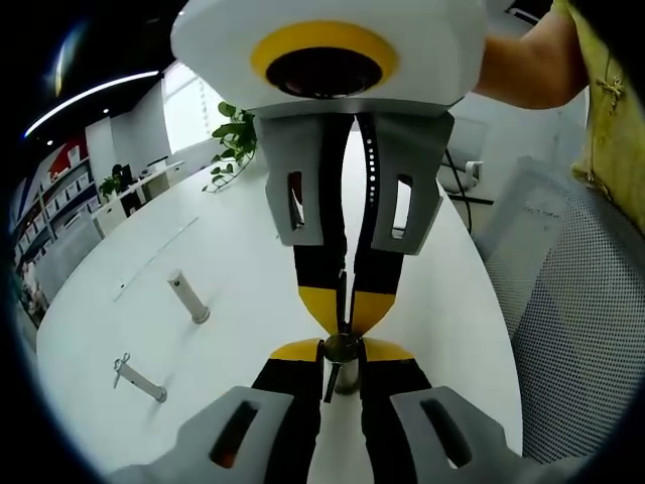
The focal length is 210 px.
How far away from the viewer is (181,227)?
39.7cm

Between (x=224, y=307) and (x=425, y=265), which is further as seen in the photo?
(x=425, y=265)

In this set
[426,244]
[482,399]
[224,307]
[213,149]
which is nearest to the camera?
[482,399]

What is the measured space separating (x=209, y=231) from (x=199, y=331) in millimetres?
242

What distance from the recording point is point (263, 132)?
7.7 cm

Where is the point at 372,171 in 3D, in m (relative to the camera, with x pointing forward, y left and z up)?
(0.084, -0.015, 0.031)

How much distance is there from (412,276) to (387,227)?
165mm

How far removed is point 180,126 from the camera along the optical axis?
7.896 ft

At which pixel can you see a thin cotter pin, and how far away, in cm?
[344, 303], 11.7 cm

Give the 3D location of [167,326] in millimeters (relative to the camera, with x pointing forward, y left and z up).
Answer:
(183, 207, -99)

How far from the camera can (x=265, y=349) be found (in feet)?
0.558

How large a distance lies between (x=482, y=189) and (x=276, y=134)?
247.0cm

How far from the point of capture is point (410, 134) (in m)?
0.069

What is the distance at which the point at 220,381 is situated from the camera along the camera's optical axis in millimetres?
139

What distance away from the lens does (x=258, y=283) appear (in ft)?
0.791

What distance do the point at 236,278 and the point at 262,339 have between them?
104 millimetres

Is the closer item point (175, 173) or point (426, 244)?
point (426, 244)

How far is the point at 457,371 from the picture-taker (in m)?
0.134
